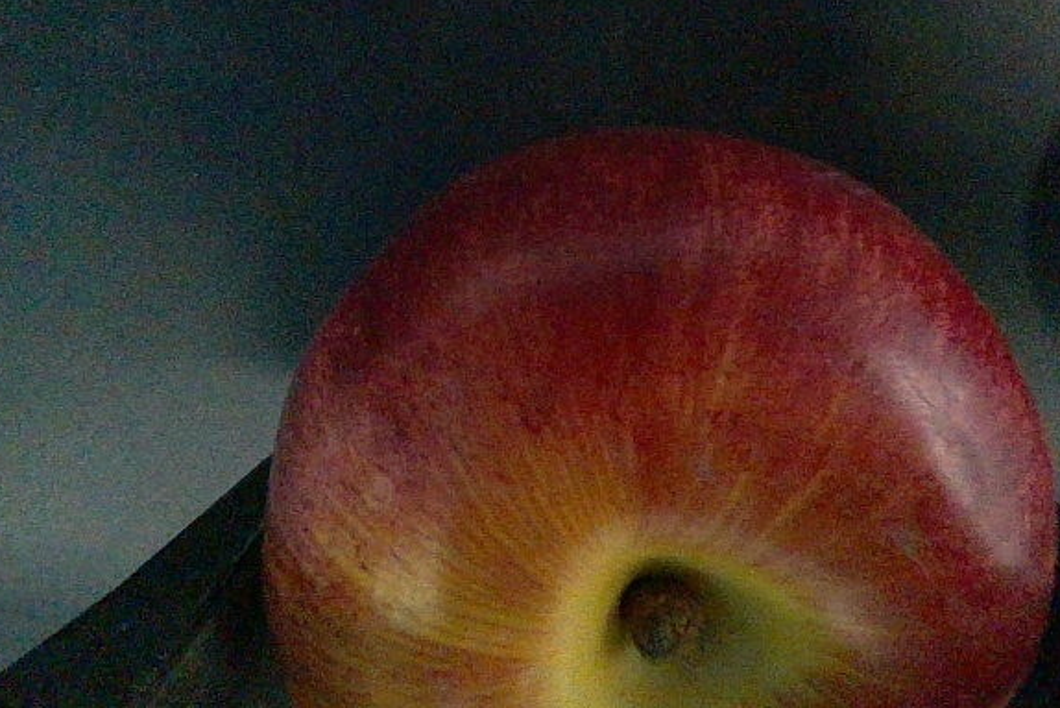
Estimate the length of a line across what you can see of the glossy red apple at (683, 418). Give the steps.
Actual size ≈ 6.6 cm
Endpoints: (285, 418), (1038, 418)
Size in pixels = 1038 − 285 = 753 px
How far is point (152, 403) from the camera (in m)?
0.120
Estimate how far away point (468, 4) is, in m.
0.112
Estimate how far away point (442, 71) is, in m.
0.114
